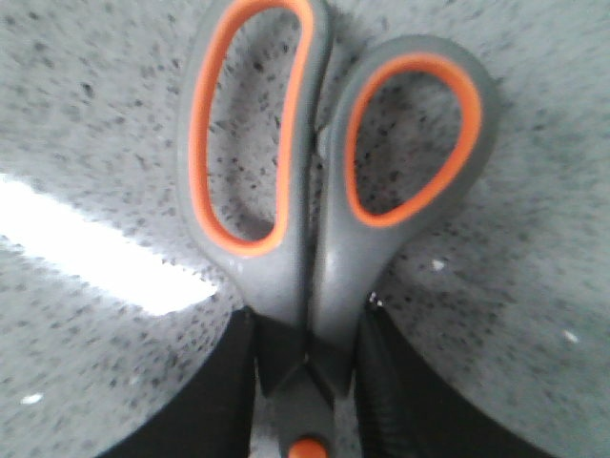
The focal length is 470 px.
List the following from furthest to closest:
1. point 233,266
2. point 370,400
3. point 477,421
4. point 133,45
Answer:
point 133,45, point 233,266, point 370,400, point 477,421

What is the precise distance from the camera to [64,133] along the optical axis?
13.7 centimetres

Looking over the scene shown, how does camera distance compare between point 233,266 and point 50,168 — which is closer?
point 233,266

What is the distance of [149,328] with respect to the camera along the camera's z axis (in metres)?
0.140

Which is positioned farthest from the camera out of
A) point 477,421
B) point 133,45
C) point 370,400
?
point 133,45

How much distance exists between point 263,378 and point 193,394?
0.106ft

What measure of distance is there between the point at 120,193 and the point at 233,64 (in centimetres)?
5.1

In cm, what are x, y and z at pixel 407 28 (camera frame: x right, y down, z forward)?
(3.0, -5.7, 14.1)

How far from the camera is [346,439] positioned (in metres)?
0.145

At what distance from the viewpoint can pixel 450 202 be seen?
0.126 meters

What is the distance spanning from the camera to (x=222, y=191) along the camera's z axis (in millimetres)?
140

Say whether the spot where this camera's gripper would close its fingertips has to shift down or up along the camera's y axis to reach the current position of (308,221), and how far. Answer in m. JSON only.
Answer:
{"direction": "up", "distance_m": 0.031}

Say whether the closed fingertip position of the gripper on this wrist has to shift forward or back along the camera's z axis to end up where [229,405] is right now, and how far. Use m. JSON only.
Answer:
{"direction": "back", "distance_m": 0.042}

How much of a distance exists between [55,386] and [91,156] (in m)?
0.069

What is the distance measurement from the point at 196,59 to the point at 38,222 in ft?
0.221

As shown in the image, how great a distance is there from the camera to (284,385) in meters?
0.115

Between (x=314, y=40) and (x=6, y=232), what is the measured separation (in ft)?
0.340

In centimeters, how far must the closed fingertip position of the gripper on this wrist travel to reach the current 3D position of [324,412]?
1.7

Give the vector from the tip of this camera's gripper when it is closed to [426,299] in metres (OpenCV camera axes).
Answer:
(0.036, -0.007, 0.028)

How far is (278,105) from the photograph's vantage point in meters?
0.139

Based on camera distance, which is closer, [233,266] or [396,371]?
[396,371]

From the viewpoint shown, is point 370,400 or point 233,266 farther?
point 233,266

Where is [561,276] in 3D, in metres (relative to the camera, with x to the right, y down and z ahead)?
(0.079, 0.018, 0.147)

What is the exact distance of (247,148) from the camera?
140mm

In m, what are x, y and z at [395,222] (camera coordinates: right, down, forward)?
(0.023, 0.001, 0.122)

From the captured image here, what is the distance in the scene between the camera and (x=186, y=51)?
137 mm
